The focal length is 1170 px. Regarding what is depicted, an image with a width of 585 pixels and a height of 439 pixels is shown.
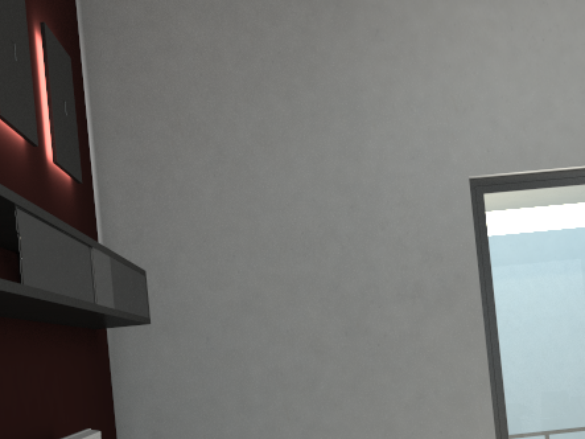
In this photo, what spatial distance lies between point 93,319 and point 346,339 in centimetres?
208

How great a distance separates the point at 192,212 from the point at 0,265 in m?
2.62

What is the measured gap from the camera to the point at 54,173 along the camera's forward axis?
19.3 ft

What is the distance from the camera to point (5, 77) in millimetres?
4749

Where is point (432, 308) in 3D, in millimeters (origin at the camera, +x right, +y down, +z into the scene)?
(846, 538, 7027)

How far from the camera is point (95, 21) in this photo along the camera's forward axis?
7.21 metres

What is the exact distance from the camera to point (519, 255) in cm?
717

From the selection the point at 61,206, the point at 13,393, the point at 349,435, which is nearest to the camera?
the point at 13,393

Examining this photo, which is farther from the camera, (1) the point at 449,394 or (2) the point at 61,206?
(1) the point at 449,394

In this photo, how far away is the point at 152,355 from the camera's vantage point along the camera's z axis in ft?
22.9

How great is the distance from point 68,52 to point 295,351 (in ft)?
7.02

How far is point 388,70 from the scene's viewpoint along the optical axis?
7.19 metres

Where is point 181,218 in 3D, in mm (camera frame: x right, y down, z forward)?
(-659, 0, 7082)

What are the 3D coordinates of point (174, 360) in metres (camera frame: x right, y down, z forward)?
(-0.70, 0.84, 6.98)

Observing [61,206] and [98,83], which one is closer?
[61,206]

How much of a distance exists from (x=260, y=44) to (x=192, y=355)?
1.92 m

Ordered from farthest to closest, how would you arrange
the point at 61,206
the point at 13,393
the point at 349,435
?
the point at 349,435, the point at 61,206, the point at 13,393

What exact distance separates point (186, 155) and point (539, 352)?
246 centimetres

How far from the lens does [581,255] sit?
23.5 ft

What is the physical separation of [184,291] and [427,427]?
167 cm

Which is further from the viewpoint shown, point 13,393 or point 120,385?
point 120,385

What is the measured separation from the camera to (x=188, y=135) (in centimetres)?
714

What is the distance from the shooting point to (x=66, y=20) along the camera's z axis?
679 cm
